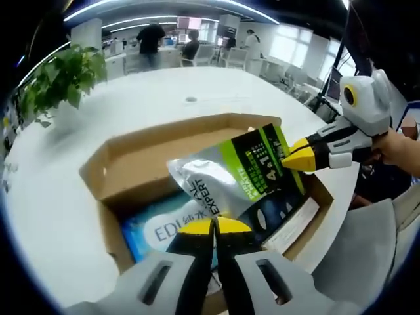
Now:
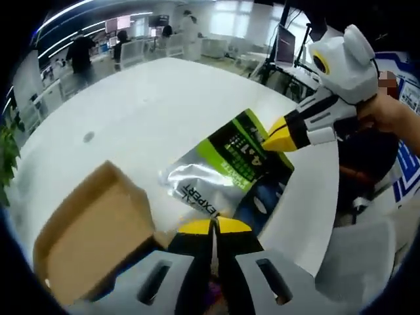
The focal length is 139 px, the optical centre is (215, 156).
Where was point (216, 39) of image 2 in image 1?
[274, 62]
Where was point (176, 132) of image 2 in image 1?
hidden
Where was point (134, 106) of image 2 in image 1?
[228, 95]
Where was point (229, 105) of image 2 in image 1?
[292, 117]
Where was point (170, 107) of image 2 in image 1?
[255, 105]
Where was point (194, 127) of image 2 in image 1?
hidden
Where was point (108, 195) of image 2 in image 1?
[222, 132]
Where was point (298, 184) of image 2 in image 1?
[329, 171]
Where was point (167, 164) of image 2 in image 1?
hidden
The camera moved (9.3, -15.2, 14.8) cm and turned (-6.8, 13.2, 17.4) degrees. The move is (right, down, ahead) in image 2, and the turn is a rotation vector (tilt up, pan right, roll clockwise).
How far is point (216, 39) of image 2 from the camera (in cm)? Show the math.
Match in image 1: (274, 62)
Lens distortion: too large to triangulate
Depth by eye ≈ 330.3 cm
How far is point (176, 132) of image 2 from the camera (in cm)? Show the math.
Match in image 1: hidden, so can't triangulate
Depth by eye ≈ 30.1 cm
